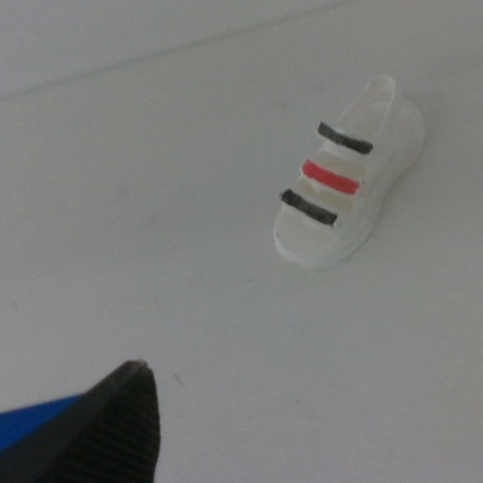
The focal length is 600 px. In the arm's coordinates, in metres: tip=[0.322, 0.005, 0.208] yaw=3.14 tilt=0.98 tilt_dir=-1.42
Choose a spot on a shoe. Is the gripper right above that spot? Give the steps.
Shoe: at (349, 172)
Going straight down, the gripper lands: below the picture
Gap right in the picture ≈ -0.016 m
Gap up in the picture ≈ 0.193 m
Picture right, in the arm's axes = (cos(yaw), sin(yaw)) = (cos(3.14), sin(3.14)) = (-1.000, 0.002)
Picture up, in the arm's axes = (-sin(yaw), cos(yaw)) = (-0.002, -1.000)
Move = gap right * picture right + gap up * picture up = -0.016 * (-1.000, 0.002) + 0.193 * (-0.002, -1.000) = (0.016, -0.193) m
New position = tip + move = (0.322, 0.005) + (0.016, -0.193) = (0.338, -0.188) m
Distance to move = sqrt(0.016^2 + (-0.193)^2) = 0.194 m
Lined up (within 0.02 m)? 0.194 >= 0.02, so no
